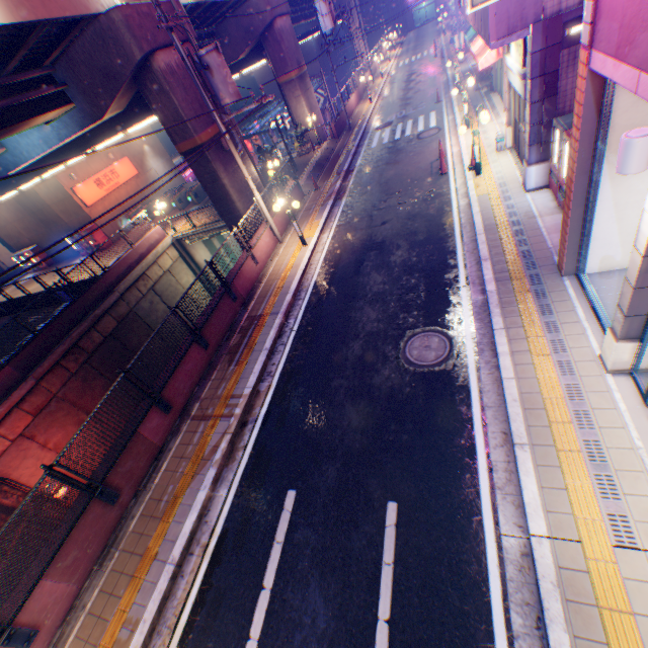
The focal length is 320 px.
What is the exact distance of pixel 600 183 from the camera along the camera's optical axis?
6285 millimetres

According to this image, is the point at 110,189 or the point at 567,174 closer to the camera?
the point at 567,174

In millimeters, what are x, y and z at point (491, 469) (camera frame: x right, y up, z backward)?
(2950, -2557, -5703)

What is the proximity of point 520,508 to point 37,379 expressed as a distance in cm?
1895

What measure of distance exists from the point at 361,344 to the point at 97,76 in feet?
46.0

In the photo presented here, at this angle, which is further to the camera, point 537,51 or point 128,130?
point 128,130

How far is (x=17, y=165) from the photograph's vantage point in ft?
52.0

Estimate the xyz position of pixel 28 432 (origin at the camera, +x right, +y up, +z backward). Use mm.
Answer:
(-13223, -4876, -14516)

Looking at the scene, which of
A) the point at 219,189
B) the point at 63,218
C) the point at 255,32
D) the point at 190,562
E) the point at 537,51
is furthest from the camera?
the point at 63,218

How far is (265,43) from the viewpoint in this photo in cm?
2198

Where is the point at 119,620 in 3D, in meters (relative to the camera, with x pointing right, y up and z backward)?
(-3.79, -5.50, -6.02)

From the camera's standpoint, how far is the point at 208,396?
9.55m

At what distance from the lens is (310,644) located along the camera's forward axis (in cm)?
495

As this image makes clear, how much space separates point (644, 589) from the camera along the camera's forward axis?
13.1 ft

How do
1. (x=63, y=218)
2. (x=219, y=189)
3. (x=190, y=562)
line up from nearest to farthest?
(x=190, y=562) → (x=219, y=189) → (x=63, y=218)

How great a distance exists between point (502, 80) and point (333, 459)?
19.0 m

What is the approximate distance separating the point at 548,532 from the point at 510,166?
12584mm

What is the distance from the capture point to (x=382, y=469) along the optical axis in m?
6.41

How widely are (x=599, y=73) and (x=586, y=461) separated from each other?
232 inches

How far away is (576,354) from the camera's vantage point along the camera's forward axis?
6359 mm

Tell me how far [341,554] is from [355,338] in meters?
5.14

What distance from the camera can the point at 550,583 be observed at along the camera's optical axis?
14.2ft

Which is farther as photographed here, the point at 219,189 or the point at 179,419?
the point at 219,189
